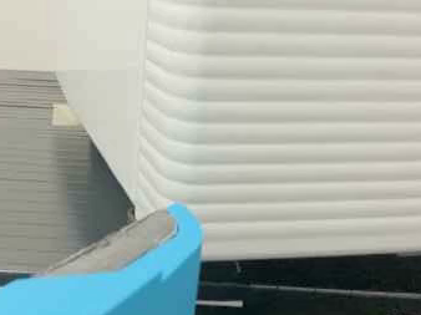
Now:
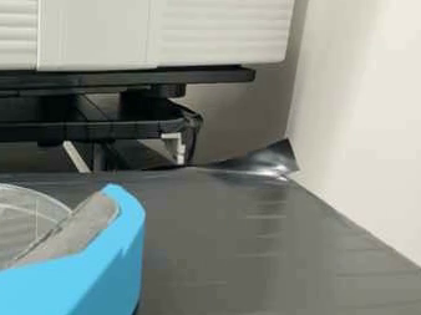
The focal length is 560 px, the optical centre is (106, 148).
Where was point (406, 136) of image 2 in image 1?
out of view
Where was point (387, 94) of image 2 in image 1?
out of view
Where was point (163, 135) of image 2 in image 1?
out of view
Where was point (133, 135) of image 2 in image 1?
out of view
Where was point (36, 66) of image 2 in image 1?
out of view
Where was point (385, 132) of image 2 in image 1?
out of view
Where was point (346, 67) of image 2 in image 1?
out of view
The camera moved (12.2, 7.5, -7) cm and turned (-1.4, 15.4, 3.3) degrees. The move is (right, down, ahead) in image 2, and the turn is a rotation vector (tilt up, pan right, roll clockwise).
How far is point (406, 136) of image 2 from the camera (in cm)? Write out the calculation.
In image 1: out of view, so can't triangulate
Depth ≈ 35.1 cm
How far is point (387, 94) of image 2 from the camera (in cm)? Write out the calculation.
In image 1: out of view, so can't triangulate
Depth ≈ 36.1 cm
